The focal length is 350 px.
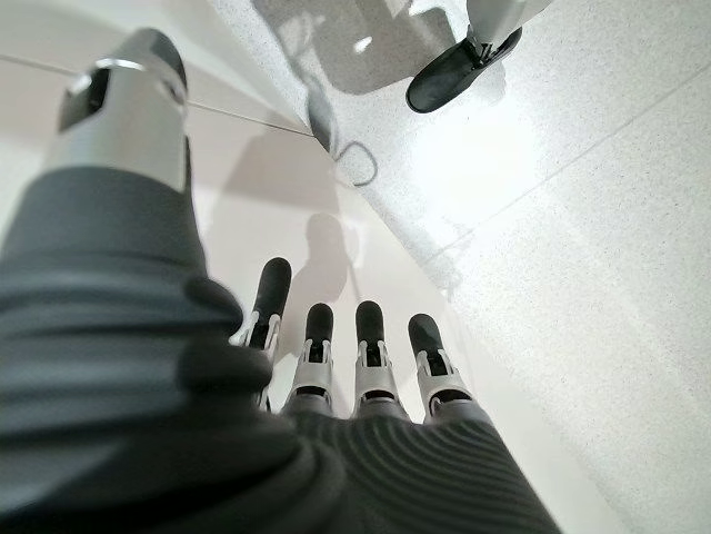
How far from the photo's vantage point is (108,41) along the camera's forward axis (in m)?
0.186

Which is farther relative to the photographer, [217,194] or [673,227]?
[673,227]

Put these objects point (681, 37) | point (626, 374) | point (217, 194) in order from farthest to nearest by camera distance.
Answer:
point (626, 374) → point (681, 37) → point (217, 194)

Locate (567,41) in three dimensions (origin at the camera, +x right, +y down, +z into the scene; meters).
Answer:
(0.351, -0.305, 0.534)

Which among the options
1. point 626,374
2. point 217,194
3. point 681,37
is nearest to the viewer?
point 217,194

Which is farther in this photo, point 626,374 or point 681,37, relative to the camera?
point 626,374

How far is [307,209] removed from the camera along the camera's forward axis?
0.275 m

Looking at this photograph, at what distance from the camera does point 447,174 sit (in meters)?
0.600

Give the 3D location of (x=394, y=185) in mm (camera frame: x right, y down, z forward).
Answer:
(113, -109, 614)

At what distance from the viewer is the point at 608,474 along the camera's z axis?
685 mm

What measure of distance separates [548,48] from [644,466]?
76.9 cm

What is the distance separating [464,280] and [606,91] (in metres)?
0.357

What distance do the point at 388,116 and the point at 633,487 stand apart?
0.838 meters

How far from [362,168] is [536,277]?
0.360m

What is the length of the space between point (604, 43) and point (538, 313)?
17.05 inches

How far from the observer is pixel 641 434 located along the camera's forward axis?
660 mm

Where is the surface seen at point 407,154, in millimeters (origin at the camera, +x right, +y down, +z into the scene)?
(130, -159, 599)

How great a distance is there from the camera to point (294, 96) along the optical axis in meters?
0.600

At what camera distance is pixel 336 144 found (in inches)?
23.92

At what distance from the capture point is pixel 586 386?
65.6 centimetres

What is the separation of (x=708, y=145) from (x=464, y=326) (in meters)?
0.455

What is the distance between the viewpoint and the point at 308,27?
0.572 m

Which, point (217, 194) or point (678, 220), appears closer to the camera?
point (217, 194)
